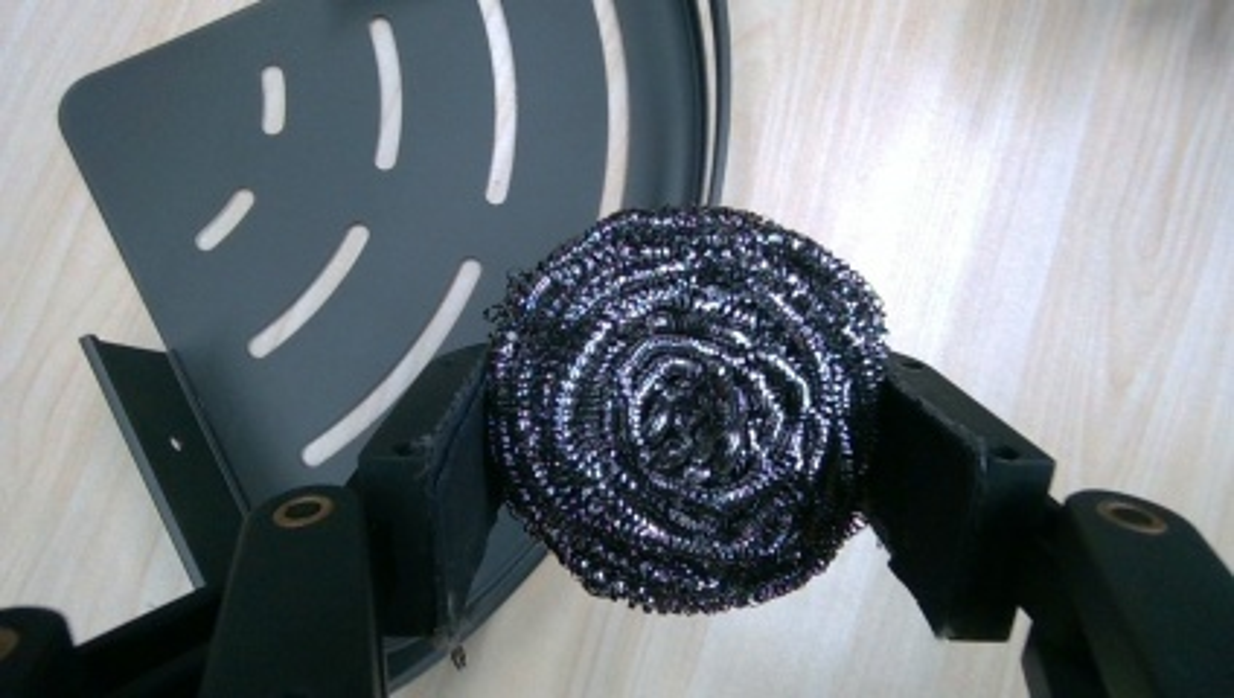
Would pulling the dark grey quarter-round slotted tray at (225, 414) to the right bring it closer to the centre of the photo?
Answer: Yes
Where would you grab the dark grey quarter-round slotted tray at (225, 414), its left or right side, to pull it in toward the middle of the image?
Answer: Right
